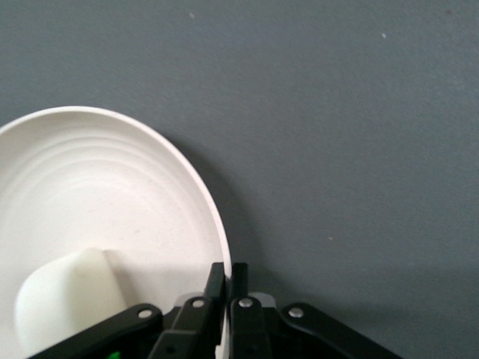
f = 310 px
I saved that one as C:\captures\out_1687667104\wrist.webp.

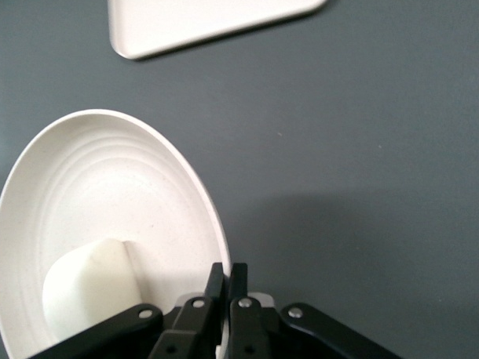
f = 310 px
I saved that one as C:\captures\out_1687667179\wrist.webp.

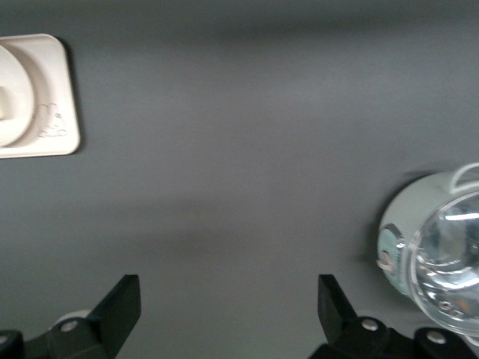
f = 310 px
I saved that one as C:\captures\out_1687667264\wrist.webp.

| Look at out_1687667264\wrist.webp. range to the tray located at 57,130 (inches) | 23.2 |
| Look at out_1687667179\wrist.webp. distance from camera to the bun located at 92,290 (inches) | 7.2 |
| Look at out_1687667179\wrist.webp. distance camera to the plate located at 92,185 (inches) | 8.5 |
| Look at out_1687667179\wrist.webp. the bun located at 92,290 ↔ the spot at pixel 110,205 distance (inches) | 2.3 |
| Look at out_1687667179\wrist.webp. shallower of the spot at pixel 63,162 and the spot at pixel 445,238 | spot at pixel 63,162 |
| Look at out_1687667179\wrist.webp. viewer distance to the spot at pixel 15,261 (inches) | 9.1 |
